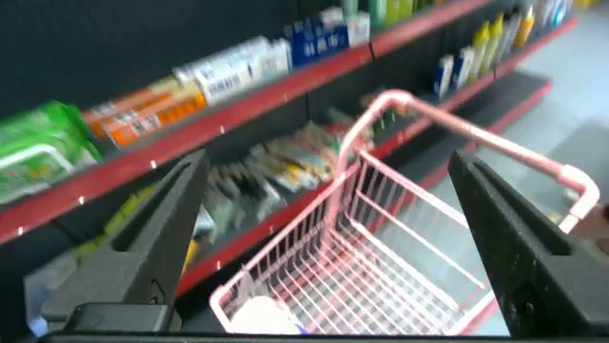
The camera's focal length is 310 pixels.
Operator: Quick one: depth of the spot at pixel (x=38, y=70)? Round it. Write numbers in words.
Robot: Sixty-eight centimetres.
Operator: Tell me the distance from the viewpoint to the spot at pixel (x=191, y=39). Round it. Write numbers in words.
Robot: Eighty-three centimetres.
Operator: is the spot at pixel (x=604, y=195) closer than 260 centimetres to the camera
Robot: Yes.
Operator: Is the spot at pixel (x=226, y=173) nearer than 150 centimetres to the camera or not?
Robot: Yes.
